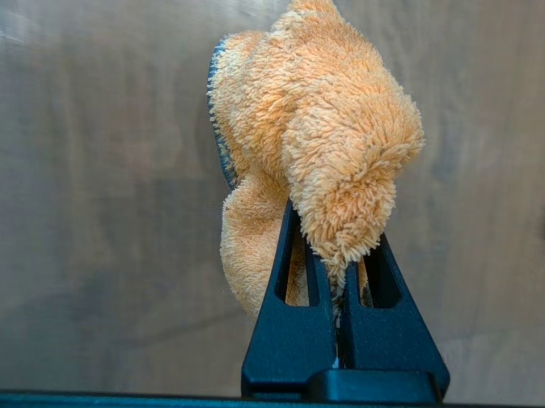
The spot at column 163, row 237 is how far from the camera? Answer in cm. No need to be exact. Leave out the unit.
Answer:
22
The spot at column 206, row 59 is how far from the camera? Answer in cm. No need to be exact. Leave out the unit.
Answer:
20
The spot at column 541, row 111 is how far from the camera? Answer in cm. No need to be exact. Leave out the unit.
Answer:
26
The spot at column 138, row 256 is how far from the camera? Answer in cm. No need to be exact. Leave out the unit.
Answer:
22
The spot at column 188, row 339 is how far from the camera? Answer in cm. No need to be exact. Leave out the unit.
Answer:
24
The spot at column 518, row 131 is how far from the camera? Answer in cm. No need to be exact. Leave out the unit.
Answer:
26
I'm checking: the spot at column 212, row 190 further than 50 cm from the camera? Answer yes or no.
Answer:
no
